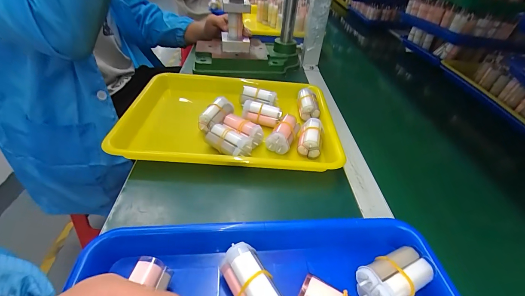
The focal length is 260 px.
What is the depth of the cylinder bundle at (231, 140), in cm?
37.4
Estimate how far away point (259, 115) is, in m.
0.431
